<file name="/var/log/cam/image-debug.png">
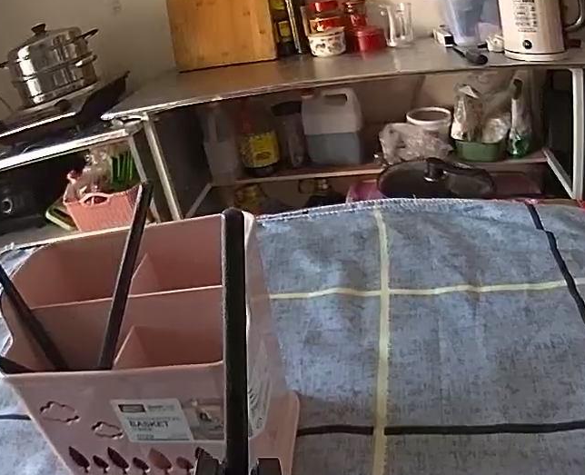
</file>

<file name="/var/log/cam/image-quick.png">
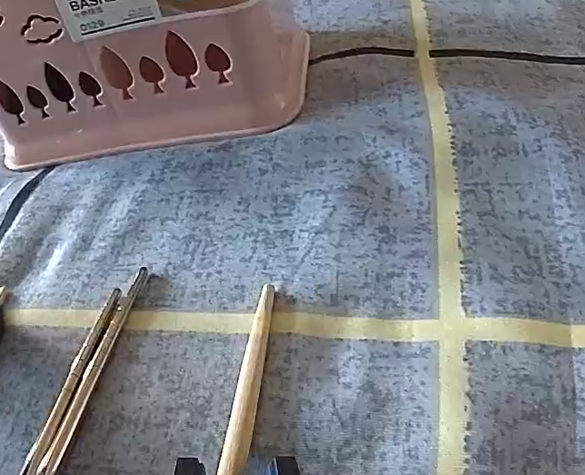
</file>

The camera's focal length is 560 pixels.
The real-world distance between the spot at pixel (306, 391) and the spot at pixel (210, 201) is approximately 0.08m.
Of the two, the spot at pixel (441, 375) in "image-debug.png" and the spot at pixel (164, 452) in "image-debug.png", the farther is the spot at pixel (441, 375) in "image-debug.png".
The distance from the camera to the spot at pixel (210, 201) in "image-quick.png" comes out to 0.19m.
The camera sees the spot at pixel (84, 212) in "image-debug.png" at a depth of 1.41m.
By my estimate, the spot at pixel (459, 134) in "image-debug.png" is 1.48m from the camera.
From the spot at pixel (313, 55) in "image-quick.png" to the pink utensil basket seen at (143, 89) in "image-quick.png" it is 0.09m.
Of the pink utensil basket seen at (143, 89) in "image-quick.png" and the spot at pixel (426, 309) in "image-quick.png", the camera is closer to the spot at pixel (426, 309) in "image-quick.png".
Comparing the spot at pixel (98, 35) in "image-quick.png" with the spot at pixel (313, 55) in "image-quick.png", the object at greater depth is the spot at pixel (313, 55) in "image-quick.png".
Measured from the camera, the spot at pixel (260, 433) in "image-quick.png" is 0.13m away.
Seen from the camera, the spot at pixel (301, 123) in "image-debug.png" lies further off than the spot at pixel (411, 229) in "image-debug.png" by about 1.05m.
